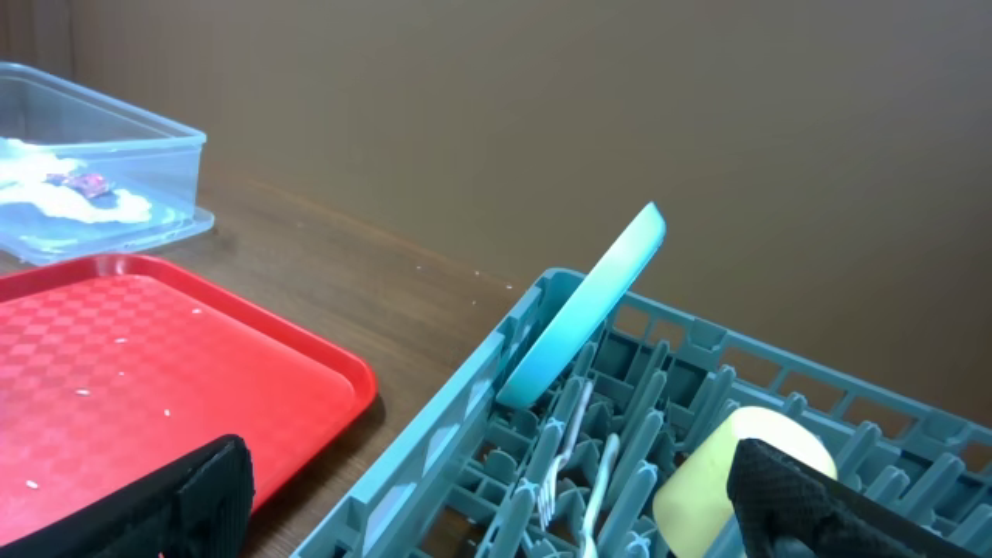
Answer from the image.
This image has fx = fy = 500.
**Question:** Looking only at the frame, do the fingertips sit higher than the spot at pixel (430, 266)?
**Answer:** no

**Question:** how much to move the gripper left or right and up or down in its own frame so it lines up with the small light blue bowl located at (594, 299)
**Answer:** 5.9 centimetres right and 6.3 centimetres down

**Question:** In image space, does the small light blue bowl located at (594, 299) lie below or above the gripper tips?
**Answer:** above

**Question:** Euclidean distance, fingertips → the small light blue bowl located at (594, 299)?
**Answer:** 21.1 centimetres

